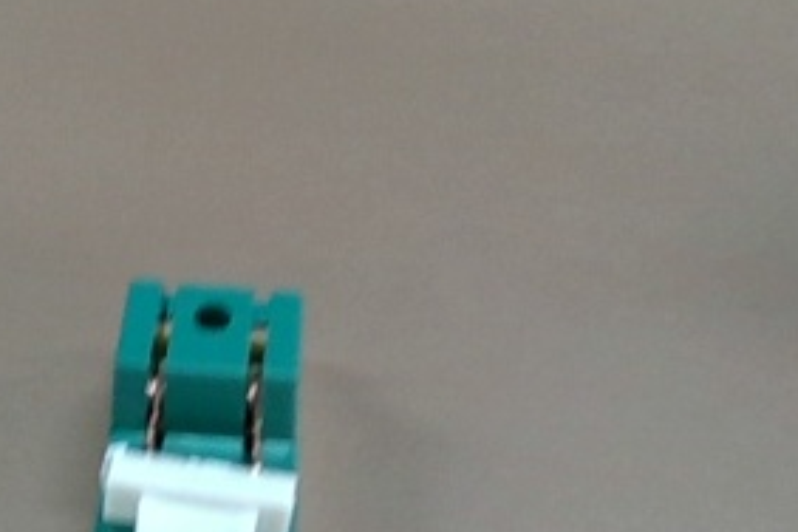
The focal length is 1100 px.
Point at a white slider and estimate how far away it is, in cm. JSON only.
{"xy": [199, 513], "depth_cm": 21.7}
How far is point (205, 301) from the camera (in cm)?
25.4
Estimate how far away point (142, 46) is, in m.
0.397
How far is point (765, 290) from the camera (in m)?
0.341
